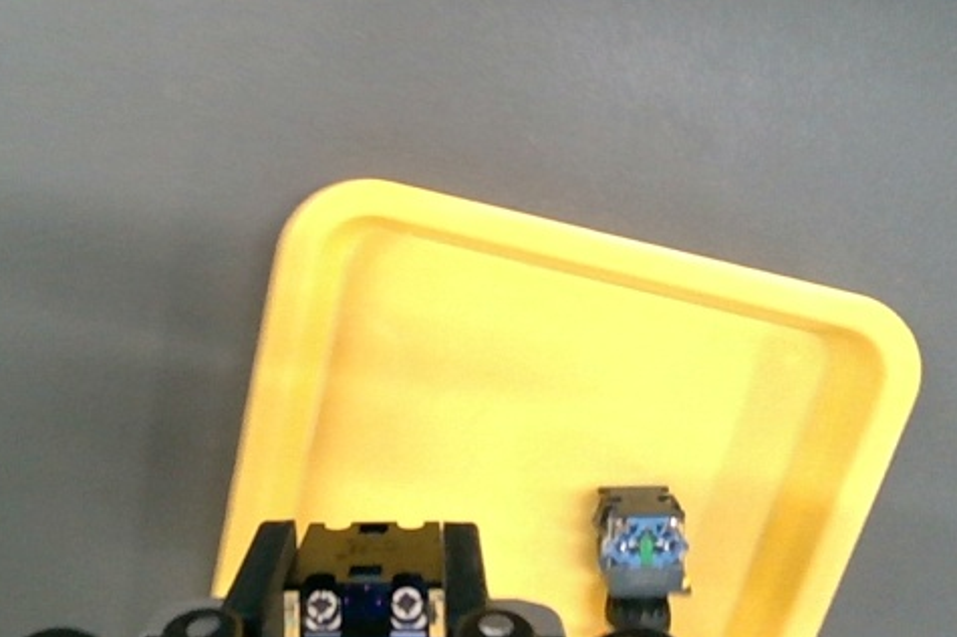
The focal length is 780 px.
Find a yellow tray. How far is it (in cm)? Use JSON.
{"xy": [470, 361], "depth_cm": 35.0}
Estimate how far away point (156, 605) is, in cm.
39.3
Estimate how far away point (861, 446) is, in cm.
31.9
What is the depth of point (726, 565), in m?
0.365
